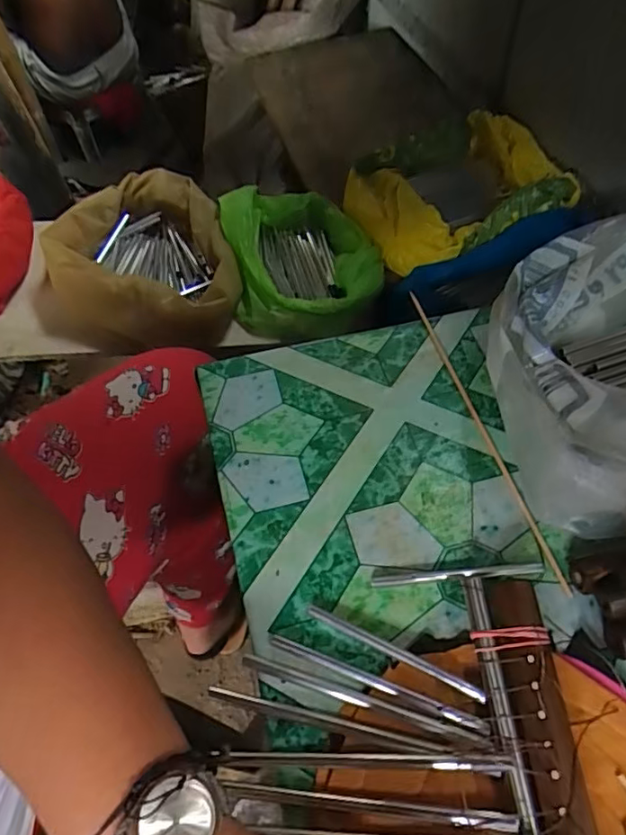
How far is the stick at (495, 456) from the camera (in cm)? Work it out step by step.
Edge pixels: (411, 294), (570, 596)
Physical size ≈ 23.1 cm
Size in pixels = √((570 − 411)² + (596 − 294)²) = 341 px
Focal length ≈ 550 px
Distance = focal length × physical size ÷ size in pixels = 550 × 23.1 ÷ 341 = 37.3 cm
